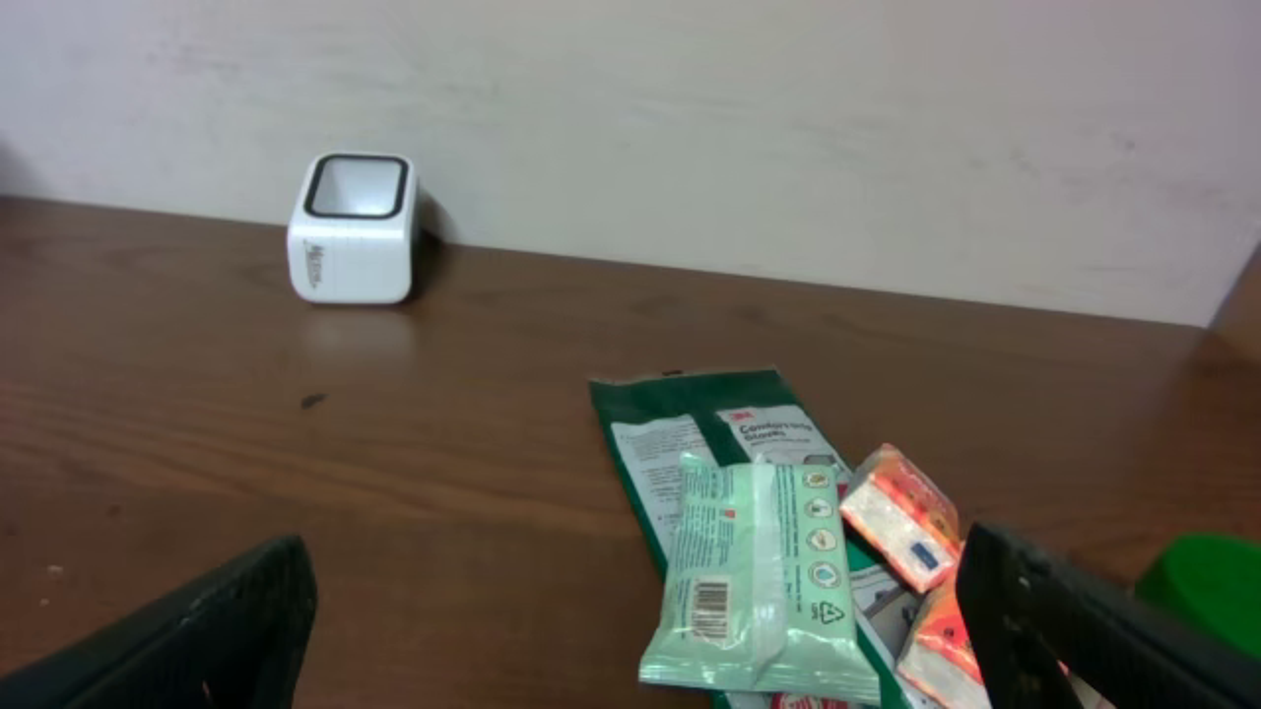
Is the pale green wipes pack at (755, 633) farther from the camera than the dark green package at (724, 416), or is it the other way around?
The dark green package
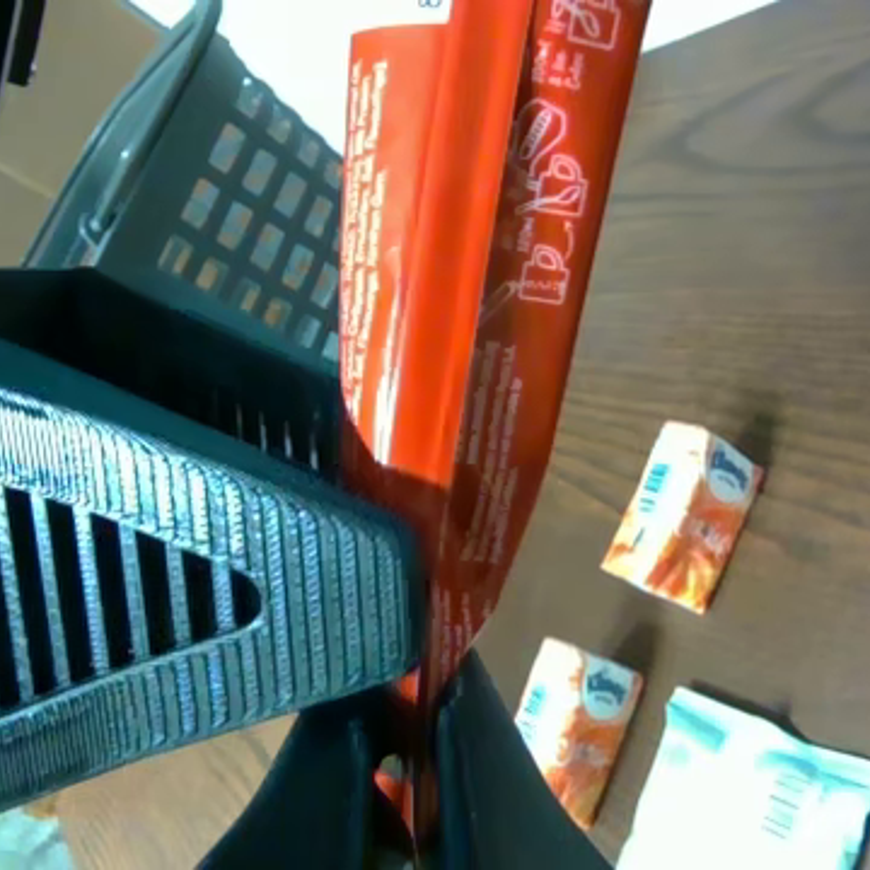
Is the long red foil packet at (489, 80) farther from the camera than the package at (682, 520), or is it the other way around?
The package
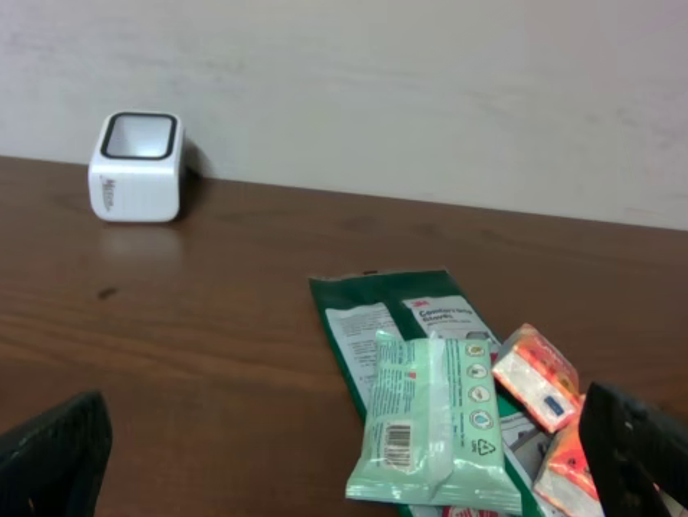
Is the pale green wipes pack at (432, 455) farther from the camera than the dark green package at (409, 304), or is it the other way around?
The dark green package
